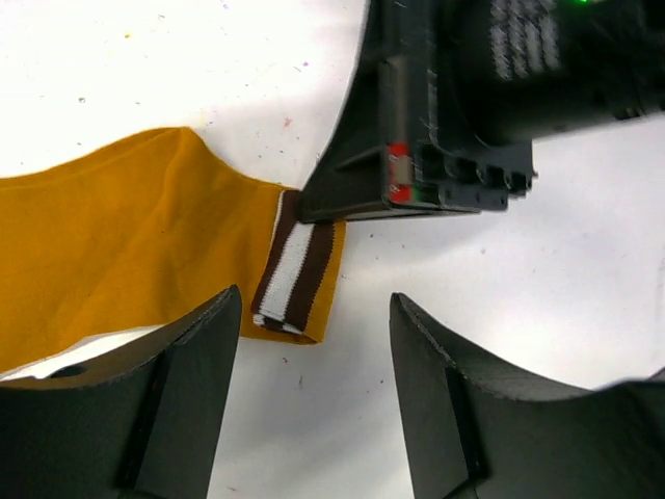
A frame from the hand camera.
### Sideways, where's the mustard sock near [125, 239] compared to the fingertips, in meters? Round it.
Left: 0.09 meters

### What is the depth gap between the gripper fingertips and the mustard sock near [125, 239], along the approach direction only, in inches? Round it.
~2 inches

